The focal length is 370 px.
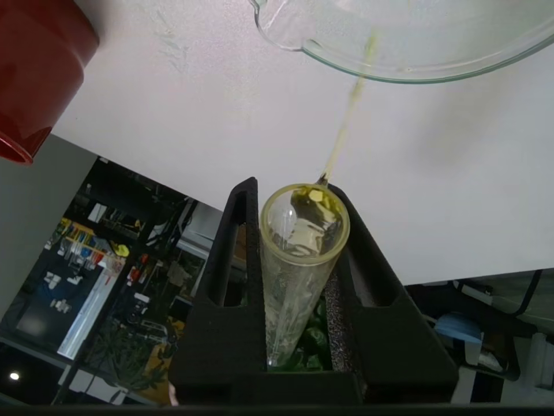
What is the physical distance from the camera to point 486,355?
208.3 centimetres

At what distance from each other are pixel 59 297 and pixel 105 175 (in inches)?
112.35

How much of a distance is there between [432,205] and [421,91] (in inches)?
4.46

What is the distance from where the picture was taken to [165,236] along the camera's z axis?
2134 millimetres

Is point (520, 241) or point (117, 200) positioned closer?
point (520, 241)

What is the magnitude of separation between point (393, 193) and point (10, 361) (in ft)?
15.68

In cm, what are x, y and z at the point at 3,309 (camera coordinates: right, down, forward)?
(-58.9, 21.8, 76.3)

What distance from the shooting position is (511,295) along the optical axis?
2.13 metres

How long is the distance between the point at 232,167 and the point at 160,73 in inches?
4.63

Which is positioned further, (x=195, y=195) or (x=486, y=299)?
(x=486, y=299)

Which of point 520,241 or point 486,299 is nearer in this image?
point 520,241

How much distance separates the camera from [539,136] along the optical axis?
171 mm

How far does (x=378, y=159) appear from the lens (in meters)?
0.24

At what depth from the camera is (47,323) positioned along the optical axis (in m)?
3.78

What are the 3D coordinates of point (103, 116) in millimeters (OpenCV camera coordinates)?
(-173, -91, 358)

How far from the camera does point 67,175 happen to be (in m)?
0.81

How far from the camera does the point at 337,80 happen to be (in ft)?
0.61
